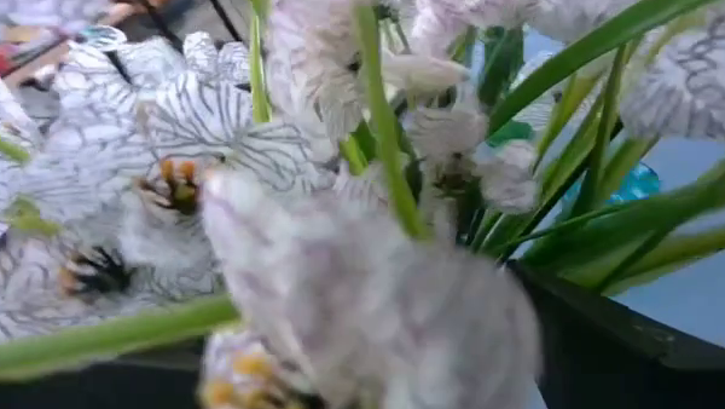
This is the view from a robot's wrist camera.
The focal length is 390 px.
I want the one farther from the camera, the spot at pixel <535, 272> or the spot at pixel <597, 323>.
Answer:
spot at pixel <535, 272>
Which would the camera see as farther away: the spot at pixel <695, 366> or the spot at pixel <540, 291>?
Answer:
spot at pixel <540, 291>
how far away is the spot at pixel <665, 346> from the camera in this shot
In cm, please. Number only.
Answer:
5.9
